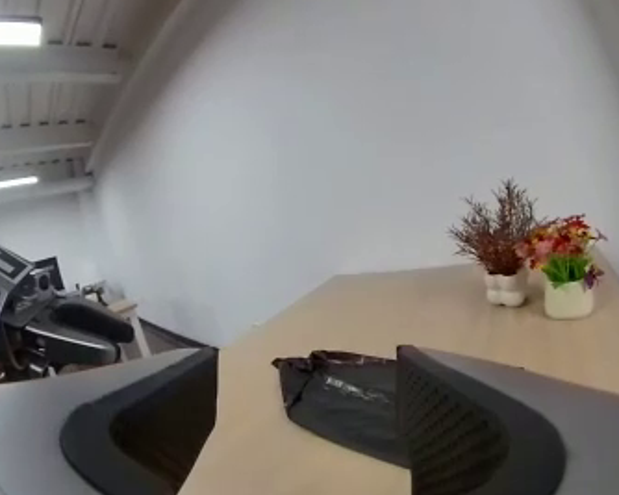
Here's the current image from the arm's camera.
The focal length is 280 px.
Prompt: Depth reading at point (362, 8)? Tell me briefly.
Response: Along the camera's viewing axis, point (362, 8) is 0.9 m out.

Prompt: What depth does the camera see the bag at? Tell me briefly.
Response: The bag is at a depth of 0.5 m.

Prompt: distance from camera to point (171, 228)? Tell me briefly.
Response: Looking through the camera, point (171, 228) is about 2.3 m away.

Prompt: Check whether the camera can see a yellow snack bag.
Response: Nope

